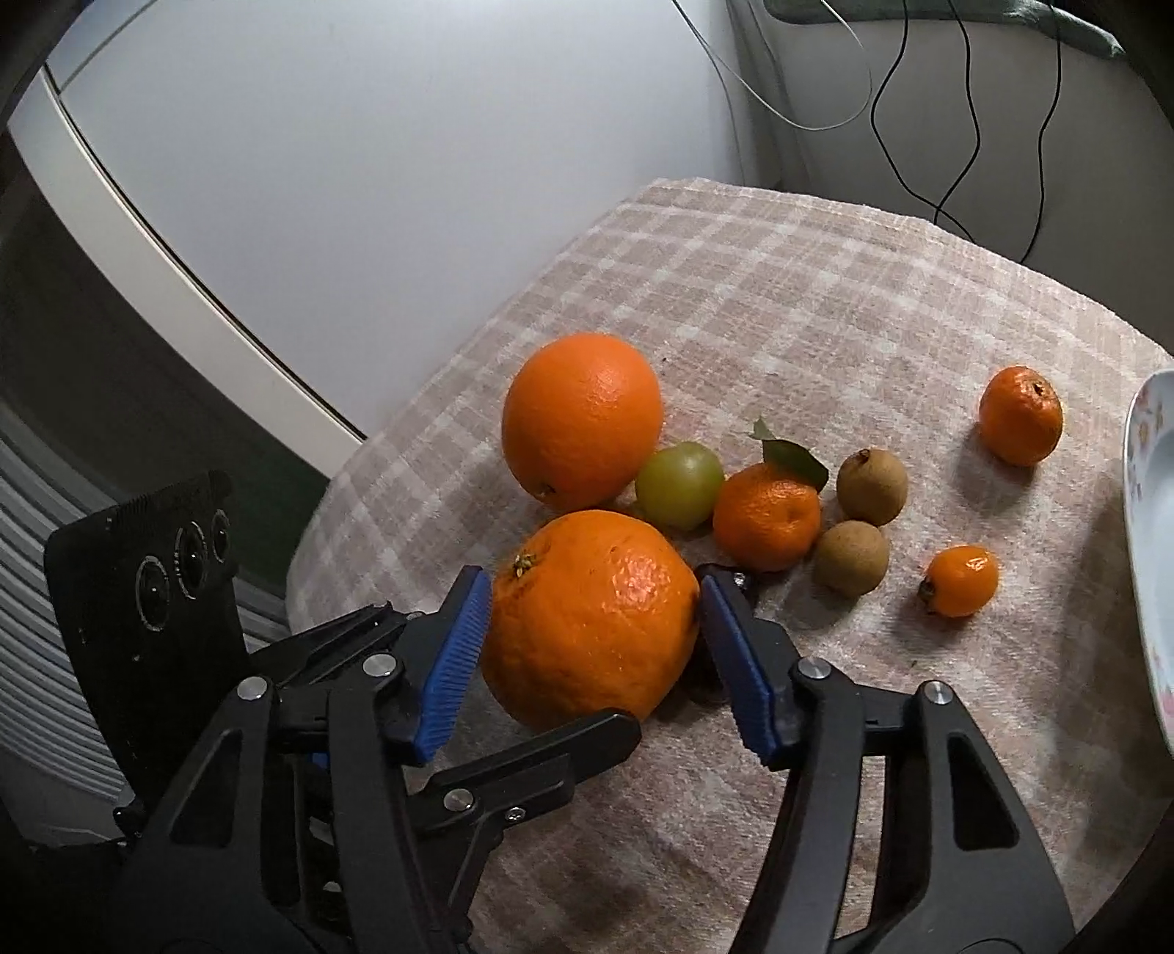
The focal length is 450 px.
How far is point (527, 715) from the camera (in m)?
0.113
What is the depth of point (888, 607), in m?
0.124
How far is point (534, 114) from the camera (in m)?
0.281
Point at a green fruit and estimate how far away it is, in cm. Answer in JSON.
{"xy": [679, 481], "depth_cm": 16.1}
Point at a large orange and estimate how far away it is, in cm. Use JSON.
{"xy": [580, 415], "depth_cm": 15.8}
